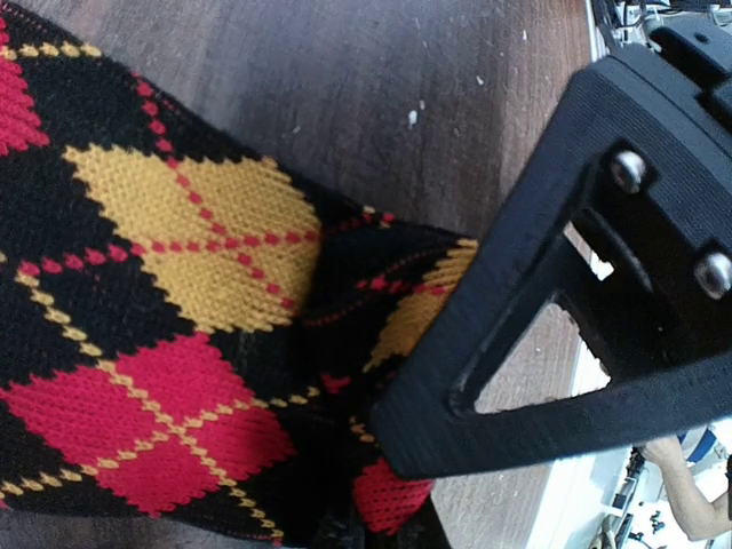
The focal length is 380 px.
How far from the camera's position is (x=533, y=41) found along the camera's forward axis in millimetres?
158

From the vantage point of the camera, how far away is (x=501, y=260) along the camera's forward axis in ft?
0.20

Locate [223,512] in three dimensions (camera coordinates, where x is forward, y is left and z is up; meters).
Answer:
(0.064, 0.030, -0.045)

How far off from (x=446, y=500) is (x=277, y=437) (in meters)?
0.09

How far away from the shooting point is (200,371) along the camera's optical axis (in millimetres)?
61

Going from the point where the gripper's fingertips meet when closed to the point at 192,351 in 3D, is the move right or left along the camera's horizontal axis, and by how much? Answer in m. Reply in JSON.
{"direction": "left", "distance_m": 0.032}

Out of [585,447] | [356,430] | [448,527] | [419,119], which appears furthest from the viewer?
[448,527]

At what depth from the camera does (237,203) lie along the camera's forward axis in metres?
0.06

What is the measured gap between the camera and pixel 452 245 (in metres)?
0.08

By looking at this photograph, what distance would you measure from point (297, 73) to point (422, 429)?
3.05 inches

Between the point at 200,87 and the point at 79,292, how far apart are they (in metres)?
0.04

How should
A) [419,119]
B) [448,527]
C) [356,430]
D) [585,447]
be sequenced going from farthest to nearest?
[448,527]
[419,119]
[356,430]
[585,447]

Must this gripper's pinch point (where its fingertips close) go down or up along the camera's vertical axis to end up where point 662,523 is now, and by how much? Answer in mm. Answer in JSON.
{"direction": "down", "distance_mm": 1898}

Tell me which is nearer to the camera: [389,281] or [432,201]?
[389,281]

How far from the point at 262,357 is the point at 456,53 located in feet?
0.37

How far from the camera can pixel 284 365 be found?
7.2 centimetres

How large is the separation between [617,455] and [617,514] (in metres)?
0.25

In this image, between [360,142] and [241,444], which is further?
[360,142]

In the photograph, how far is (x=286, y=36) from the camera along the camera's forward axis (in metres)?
0.07

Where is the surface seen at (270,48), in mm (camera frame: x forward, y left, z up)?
(69, 23, 51)

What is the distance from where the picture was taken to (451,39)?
11.1 centimetres

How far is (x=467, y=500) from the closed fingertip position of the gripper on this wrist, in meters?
0.07

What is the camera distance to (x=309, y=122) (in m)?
0.08

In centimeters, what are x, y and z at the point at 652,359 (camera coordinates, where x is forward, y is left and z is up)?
(6.3, -5.5, -1.5)

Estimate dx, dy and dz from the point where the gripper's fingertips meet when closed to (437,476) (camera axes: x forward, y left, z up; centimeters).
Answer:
(-3.1, -1.0, 1.9)

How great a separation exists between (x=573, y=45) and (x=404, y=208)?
0.717ft

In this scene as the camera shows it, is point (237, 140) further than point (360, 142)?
No
